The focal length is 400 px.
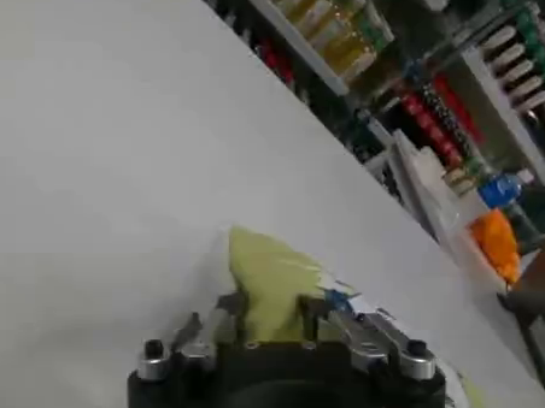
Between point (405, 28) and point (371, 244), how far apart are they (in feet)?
3.273

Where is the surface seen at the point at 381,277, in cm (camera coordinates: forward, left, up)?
(40.1, -10.8, -7.3)

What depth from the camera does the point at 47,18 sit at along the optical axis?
23.0 cm

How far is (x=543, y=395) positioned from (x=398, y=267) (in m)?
0.397

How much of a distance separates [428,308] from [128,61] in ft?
1.291

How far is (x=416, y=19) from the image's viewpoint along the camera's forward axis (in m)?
1.177

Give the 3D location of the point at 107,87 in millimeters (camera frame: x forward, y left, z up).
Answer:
(240, 101, 72)

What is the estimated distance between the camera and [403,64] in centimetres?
119.3

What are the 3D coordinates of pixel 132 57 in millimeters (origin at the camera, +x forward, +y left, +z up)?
(275, 99, 103)

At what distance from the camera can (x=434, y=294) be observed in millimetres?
493

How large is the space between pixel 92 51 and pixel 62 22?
0.076 ft

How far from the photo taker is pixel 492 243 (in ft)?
3.384

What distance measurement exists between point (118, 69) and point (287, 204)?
16.4cm

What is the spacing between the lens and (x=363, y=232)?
42.7 cm

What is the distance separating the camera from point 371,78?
1.249 m

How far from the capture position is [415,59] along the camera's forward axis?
1.175 meters

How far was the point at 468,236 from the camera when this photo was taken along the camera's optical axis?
0.893 metres
